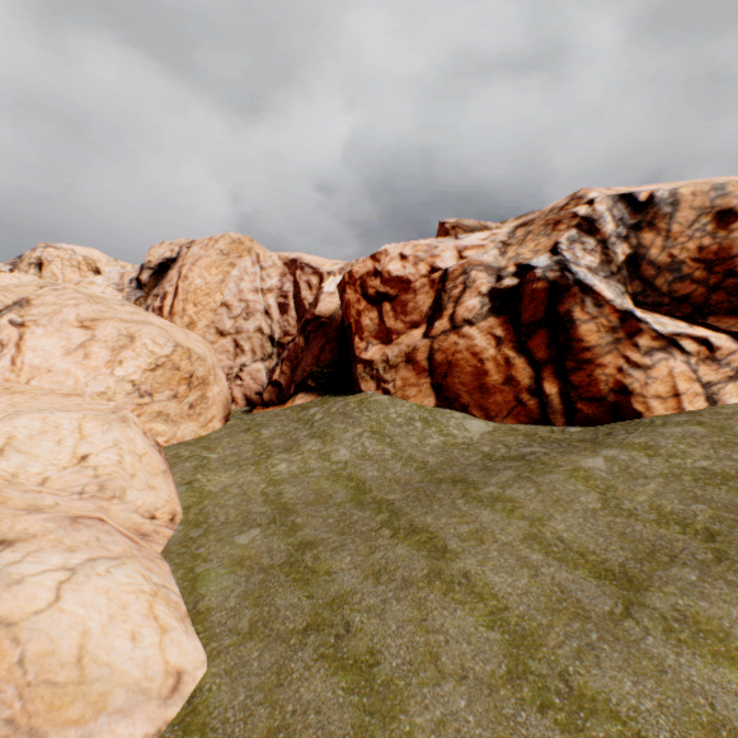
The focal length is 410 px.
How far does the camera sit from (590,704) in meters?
6.60

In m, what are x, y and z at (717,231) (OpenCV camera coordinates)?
(17.47, -6.85, 20.79)

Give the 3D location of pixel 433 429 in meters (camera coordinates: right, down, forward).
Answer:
(3.58, 3.40, 22.41)

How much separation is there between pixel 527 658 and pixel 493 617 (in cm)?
108

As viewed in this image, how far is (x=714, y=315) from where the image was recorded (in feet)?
65.4

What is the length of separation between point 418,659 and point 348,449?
1358 cm

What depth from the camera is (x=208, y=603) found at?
1022 cm

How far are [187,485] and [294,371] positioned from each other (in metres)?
20.9

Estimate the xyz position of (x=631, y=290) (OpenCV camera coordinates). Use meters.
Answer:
(14.41, -4.28, 22.55)

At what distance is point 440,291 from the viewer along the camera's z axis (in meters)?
26.8

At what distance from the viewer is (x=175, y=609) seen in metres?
9.51

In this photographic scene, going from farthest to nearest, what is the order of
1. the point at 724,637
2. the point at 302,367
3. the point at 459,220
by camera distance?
the point at 459,220
the point at 302,367
the point at 724,637

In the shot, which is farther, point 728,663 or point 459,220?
point 459,220

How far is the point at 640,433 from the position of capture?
55.4ft

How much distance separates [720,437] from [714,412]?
2.97 meters

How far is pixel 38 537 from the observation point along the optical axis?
9066 mm

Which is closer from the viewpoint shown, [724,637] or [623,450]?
[724,637]

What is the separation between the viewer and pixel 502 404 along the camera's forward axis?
22.9 meters

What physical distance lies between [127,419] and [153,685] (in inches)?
474

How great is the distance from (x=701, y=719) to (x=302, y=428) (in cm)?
2071

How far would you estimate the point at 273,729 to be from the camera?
657 centimetres

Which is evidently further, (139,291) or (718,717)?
(139,291)

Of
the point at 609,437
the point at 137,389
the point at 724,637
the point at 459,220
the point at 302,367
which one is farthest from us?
the point at 459,220
